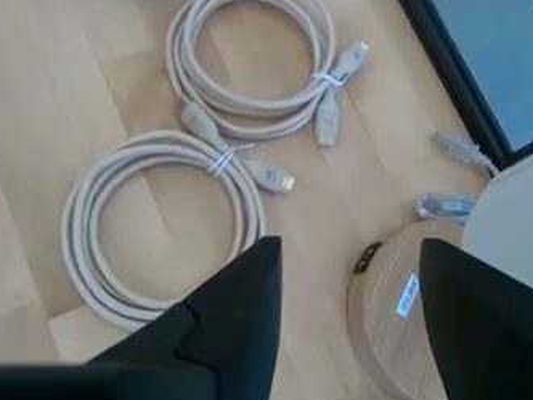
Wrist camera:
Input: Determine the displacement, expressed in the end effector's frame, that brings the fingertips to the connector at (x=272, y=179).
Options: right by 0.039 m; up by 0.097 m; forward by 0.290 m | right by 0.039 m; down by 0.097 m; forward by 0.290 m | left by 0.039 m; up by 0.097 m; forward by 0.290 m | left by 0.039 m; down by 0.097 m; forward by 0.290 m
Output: left by 0.039 m; down by 0.097 m; forward by 0.290 m
